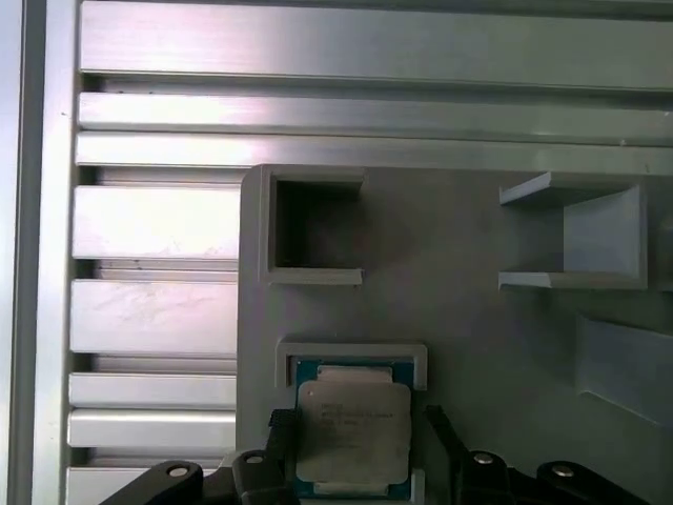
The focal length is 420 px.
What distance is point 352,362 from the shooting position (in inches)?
6.33

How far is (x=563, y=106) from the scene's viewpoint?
0.599ft

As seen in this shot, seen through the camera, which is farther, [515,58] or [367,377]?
[515,58]

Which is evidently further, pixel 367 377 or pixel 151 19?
pixel 151 19

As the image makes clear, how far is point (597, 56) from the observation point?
182 mm

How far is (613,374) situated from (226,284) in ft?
0.511

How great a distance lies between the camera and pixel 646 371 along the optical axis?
139mm

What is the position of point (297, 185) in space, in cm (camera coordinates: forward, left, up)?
(14.2, 1.3, 2.4)

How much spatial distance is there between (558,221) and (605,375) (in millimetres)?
63

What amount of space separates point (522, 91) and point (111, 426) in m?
0.229

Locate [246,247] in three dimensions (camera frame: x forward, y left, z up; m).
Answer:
(0.172, 0.036, 0.004)

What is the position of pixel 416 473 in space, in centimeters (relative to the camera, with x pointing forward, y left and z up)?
(15.8, -3.1, -8.3)

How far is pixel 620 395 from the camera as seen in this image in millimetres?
152

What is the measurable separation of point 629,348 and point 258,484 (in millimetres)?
135

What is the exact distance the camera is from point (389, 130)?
180mm

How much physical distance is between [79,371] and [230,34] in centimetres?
16.0

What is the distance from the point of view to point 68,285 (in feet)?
0.579

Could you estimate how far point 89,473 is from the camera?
17.5 centimetres

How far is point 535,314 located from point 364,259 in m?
0.075

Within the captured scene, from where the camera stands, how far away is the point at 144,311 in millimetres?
177
